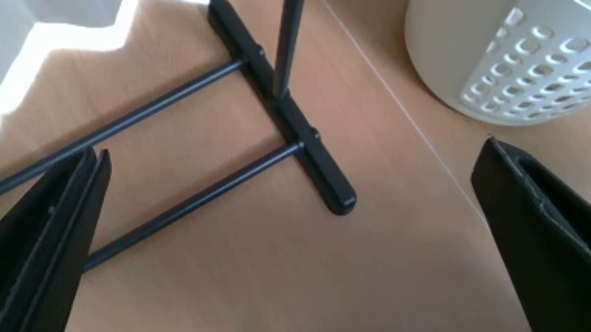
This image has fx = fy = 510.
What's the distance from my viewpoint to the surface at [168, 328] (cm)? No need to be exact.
70 centimetres
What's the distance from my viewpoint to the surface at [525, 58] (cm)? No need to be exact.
62 centimetres
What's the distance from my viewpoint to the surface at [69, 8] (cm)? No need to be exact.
73 centimetres
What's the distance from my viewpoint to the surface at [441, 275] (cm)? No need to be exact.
75 centimetres
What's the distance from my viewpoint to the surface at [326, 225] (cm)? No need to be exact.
76 centimetres
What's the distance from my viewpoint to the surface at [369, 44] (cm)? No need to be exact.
87 centimetres
